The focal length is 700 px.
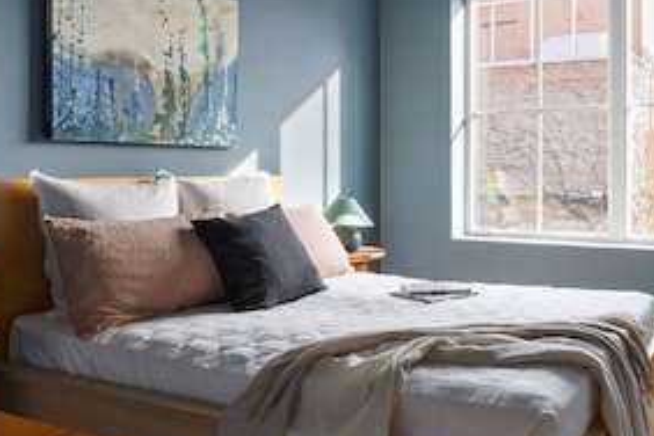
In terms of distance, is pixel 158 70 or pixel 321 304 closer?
pixel 321 304

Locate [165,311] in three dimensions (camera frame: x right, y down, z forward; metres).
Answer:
(-0.57, 0.34, 2.66)

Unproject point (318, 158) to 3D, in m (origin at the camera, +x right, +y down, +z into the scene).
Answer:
(-0.03, -0.38, 4.46)

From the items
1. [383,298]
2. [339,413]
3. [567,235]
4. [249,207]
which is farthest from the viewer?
[567,235]

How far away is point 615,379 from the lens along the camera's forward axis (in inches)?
76.0

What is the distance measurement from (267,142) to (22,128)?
1.44 meters

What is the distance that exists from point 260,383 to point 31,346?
1069 millimetres

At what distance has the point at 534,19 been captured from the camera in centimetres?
460

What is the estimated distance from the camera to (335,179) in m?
4.60

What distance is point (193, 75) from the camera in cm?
351

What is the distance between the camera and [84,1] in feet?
9.92

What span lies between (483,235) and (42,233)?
9.62 ft

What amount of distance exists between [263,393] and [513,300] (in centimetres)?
116

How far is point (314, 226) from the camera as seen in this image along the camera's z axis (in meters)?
3.50

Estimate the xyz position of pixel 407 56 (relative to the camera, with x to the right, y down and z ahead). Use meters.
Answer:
(0.59, -1.15, 4.89)

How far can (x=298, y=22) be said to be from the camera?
423 cm

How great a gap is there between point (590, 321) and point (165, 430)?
4.53ft

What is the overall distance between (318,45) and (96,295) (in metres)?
2.44

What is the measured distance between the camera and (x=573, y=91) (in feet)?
14.6

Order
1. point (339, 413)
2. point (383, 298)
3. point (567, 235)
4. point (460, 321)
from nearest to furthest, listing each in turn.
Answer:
point (339, 413) < point (460, 321) < point (383, 298) < point (567, 235)

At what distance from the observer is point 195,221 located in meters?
2.88

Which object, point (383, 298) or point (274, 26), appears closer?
point (383, 298)

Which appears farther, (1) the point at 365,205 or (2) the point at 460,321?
(1) the point at 365,205
